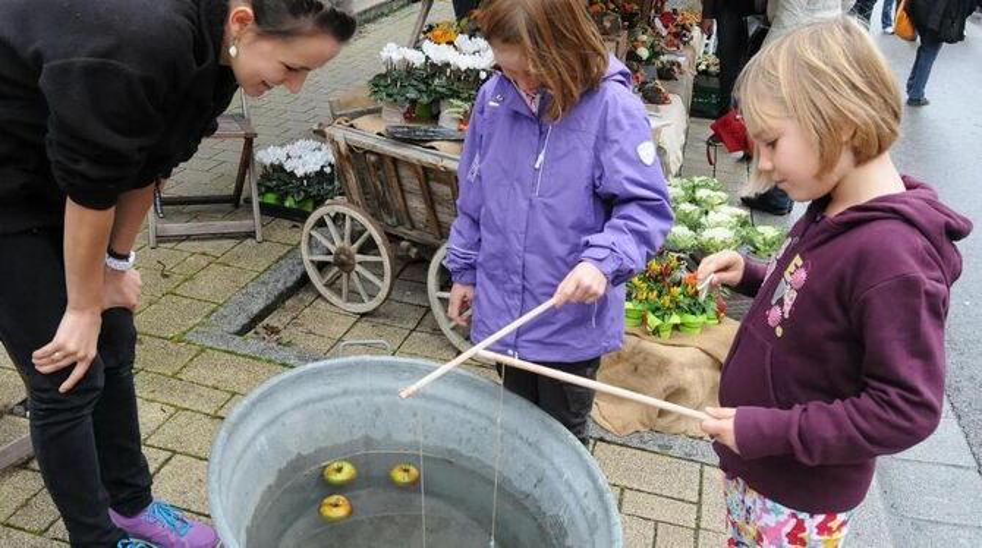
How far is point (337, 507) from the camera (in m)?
1.87
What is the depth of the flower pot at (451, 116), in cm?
351.2
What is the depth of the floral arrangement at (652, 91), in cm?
493.8
